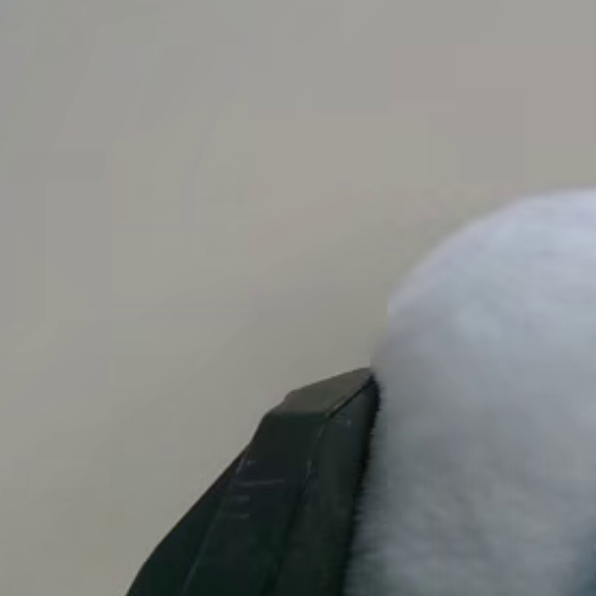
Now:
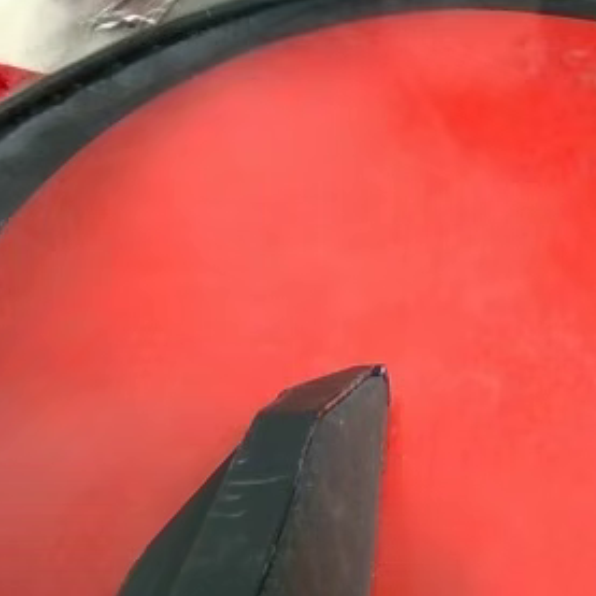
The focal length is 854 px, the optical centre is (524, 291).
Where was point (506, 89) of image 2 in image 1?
out of view
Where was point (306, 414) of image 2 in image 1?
on the gripper
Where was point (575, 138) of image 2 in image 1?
out of view
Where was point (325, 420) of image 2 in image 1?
on the gripper
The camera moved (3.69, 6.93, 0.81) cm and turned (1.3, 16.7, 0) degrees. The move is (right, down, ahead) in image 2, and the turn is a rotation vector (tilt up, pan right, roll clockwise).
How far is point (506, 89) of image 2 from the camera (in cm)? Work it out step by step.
In image 1: out of view, so can't triangulate
Depth by eye ~ 14.8 cm
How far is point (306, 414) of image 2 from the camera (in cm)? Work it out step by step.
In image 1: it moves with the camera, so can't triangulate
Depth by eye ~ 8.3 cm
